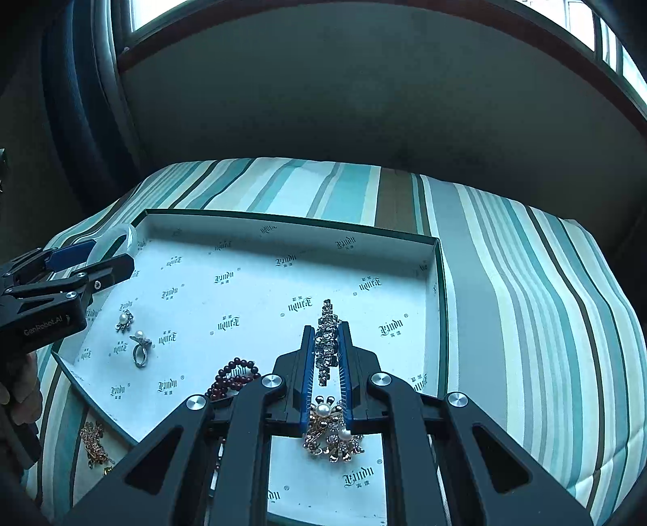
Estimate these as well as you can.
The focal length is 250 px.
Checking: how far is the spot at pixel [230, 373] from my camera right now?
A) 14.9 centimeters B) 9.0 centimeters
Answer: A) 14.9 centimeters
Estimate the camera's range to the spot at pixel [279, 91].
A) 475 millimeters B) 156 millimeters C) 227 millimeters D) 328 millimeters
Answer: A) 475 millimeters
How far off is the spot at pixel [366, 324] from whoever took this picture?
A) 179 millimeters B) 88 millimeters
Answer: A) 179 millimeters
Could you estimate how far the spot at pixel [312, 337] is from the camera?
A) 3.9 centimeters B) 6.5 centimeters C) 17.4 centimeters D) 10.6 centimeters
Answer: D) 10.6 centimeters
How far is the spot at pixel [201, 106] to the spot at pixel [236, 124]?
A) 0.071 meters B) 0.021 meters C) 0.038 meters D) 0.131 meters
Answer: D) 0.131 meters
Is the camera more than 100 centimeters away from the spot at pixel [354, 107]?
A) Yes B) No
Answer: B) No
